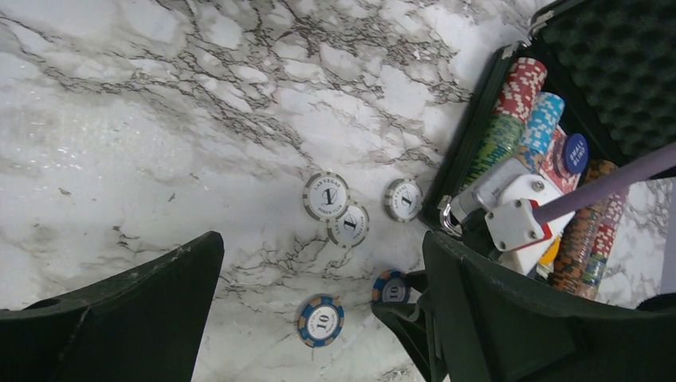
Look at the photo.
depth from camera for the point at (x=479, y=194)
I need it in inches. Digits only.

6.3

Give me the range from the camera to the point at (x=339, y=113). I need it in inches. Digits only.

11.0

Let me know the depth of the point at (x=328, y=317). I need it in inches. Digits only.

11.0

